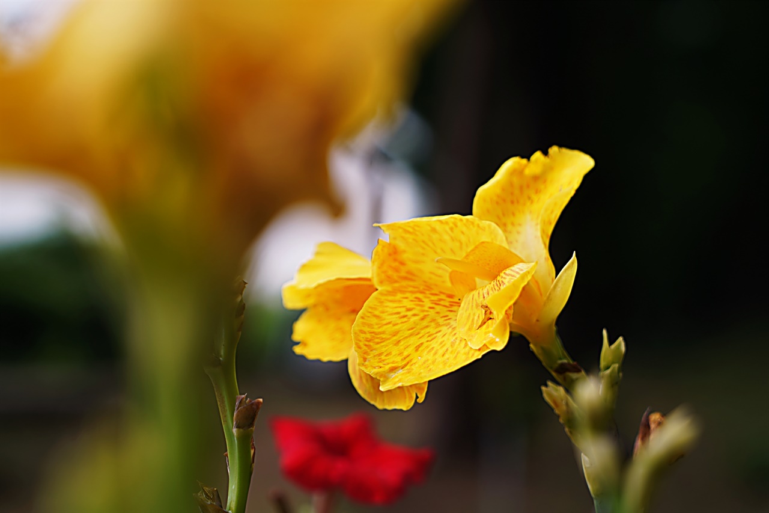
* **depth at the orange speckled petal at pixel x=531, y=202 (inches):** 14.9
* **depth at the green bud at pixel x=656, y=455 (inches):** 10.5
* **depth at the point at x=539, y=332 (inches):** 14.2
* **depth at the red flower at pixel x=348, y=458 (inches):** 21.7
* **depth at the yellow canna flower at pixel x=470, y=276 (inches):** 14.0
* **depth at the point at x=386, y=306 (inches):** 13.5
